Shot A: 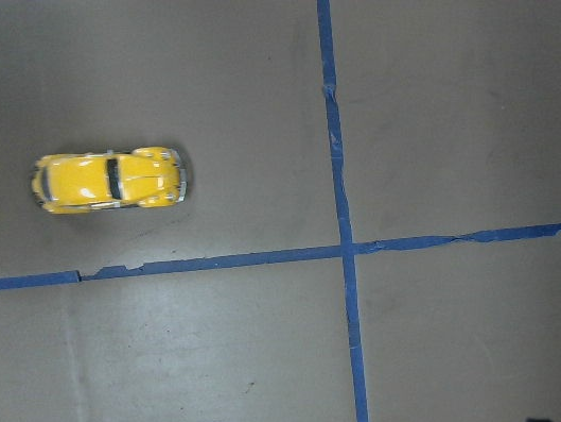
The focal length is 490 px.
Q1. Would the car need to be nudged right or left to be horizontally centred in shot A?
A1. Right

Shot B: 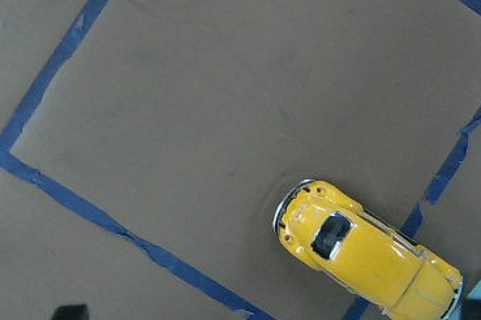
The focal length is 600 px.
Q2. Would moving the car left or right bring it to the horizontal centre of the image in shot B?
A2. Left

